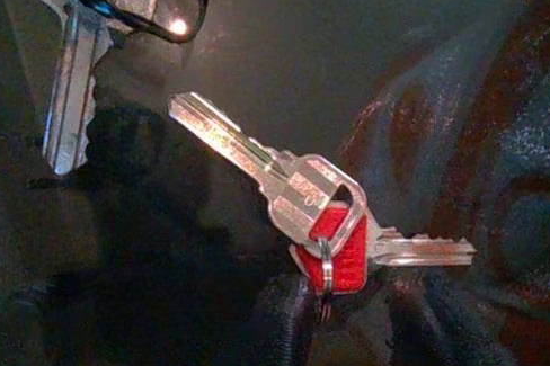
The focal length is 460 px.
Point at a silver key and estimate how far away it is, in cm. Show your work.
Pixel: (299, 185)
Endpoints: (170, 100), (352, 231)
Size in pixels = sqrt((352 - 170)**2 + (231 - 100)**2) = 224 px
Real size ~ 5.0 cm
Distance from the camera = focal length * real size / size in pixels = 460 * 5.0 / 224 = 10.3 cm
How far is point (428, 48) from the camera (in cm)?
12.0
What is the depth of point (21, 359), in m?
0.096
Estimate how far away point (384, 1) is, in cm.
11.4
